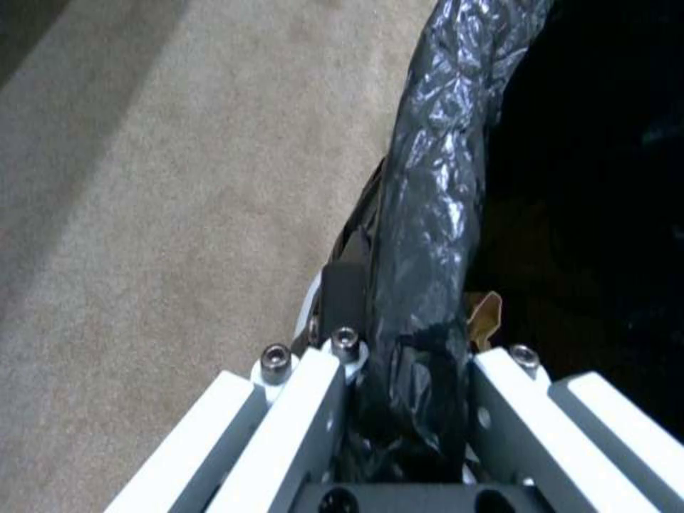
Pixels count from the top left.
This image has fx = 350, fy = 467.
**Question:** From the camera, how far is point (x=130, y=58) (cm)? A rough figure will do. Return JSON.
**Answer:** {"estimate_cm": 54}

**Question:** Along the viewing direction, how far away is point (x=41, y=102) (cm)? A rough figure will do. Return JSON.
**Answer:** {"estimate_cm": 48}

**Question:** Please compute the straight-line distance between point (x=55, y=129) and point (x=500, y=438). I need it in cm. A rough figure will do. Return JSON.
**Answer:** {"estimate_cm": 61}

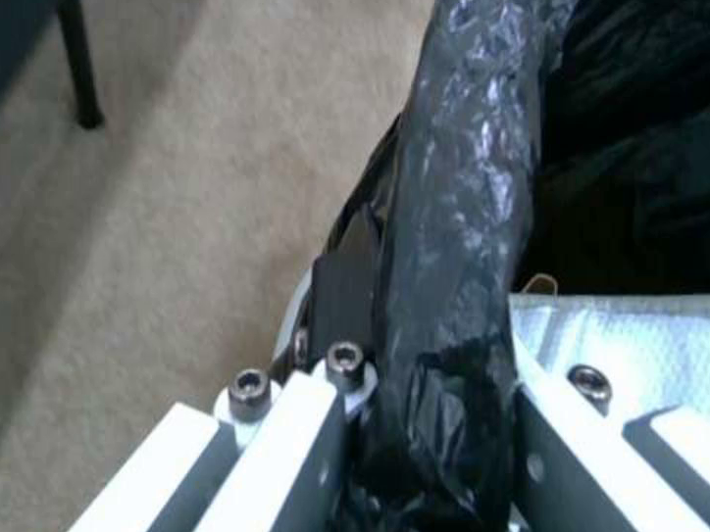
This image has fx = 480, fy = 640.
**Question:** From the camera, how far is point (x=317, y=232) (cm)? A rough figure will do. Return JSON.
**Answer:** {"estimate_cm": 61}

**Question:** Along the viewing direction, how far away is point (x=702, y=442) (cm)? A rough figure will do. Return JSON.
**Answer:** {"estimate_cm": 8}

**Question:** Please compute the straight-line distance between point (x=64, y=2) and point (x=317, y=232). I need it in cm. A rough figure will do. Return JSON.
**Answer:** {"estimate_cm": 33}

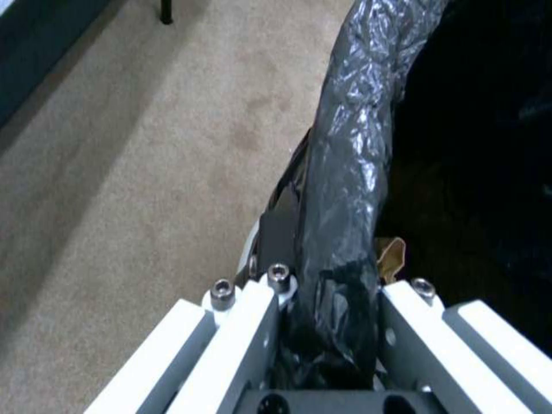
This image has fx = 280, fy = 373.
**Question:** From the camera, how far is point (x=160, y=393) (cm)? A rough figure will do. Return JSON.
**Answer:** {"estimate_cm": 6}

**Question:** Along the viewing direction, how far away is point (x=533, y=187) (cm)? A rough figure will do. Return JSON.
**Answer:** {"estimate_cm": 18}

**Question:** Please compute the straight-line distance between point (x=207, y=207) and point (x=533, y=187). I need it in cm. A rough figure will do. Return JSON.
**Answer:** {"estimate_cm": 47}

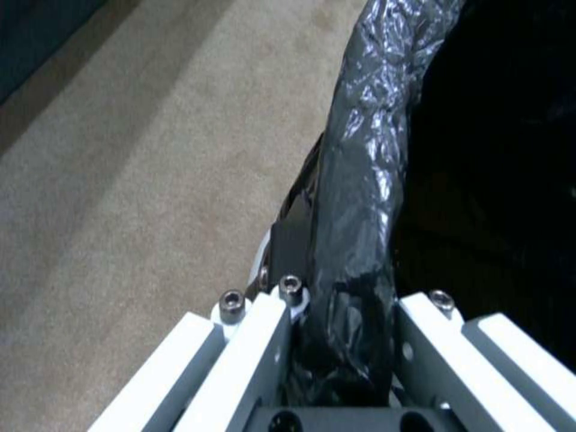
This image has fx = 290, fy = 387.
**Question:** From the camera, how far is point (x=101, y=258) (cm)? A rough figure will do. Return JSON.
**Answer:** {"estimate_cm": 45}

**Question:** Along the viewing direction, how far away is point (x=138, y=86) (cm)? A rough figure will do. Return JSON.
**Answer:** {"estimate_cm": 56}

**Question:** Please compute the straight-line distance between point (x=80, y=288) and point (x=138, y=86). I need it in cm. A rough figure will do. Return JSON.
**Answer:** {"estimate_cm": 30}

